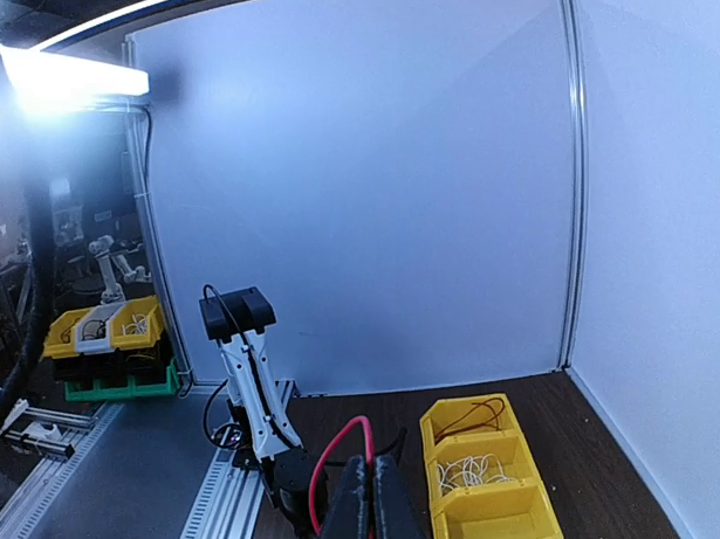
Operator: Need depth of pixel (624,74) from the camera.
Robot: 22.5 in
Operator: Need depth of pixel (117,94) from the camera.
Robot: 23.5 in
Operator: Need depth of pixel (145,439) from the camera.
Robot: 30.6 in
Operator: Need depth of pixel (313,207) from the camera.
Robot: 33.3 in
